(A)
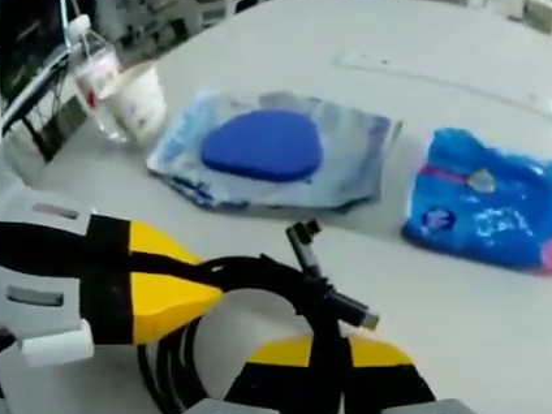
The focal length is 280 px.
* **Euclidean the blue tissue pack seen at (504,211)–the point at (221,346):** 18.8 cm
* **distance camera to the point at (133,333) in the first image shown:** 8.8 cm
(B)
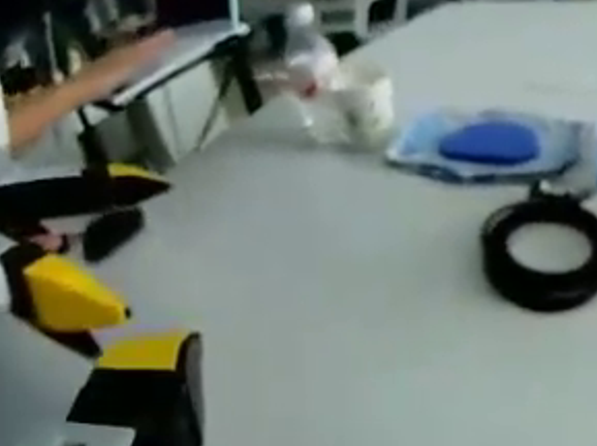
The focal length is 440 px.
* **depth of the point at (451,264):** 32.6 cm
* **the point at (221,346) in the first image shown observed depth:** 14.1 cm
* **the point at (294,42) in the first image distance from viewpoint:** 39.5 cm
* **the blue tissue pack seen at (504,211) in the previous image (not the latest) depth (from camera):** 12.6 cm
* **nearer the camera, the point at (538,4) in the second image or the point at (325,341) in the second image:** the point at (325,341) in the second image
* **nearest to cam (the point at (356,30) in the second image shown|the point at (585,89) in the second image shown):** the point at (585,89) in the second image shown
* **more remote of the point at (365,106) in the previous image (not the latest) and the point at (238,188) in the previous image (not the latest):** the point at (365,106) in the previous image (not the latest)
